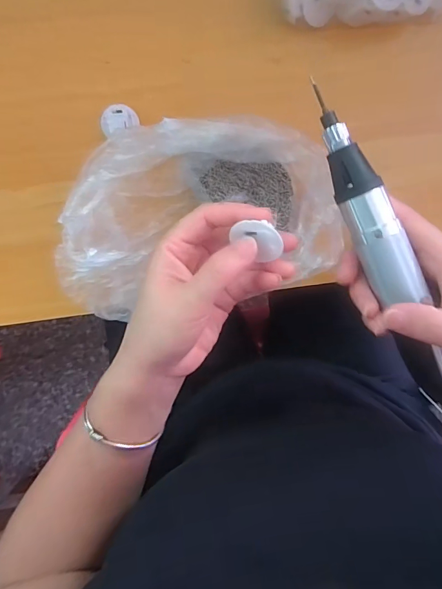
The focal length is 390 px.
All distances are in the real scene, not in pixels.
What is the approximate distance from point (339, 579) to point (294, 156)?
28.2 cm

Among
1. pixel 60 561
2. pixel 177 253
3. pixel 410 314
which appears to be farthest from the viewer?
pixel 60 561

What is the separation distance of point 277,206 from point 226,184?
49 millimetres

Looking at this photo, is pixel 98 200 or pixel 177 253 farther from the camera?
pixel 98 200

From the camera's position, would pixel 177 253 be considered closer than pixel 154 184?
Yes

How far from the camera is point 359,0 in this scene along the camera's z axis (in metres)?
0.289

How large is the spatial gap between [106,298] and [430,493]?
26.8cm

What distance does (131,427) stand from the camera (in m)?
0.273

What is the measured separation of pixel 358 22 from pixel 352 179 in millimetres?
192

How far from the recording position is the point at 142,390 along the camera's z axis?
0.854 feet

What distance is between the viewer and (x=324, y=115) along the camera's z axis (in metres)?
0.226

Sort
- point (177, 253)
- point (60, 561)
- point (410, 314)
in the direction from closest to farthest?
point (410, 314), point (177, 253), point (60, 561)

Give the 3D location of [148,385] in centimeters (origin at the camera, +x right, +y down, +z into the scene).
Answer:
(-4.5, 5.5, 25.8)

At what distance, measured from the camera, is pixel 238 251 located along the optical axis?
0.222 meters

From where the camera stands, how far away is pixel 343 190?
22.8cm

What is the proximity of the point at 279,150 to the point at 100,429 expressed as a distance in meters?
0.245

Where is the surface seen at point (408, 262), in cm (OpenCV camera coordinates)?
(11.4, -2.1, 22.4)

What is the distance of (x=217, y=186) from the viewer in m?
0.335

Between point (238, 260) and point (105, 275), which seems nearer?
point (238, 260)

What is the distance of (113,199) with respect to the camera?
0.335 meters

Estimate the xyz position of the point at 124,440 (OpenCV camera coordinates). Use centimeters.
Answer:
(-6.2, 9.5, 27.6)

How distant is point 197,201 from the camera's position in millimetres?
342

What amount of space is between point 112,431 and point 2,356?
791mm
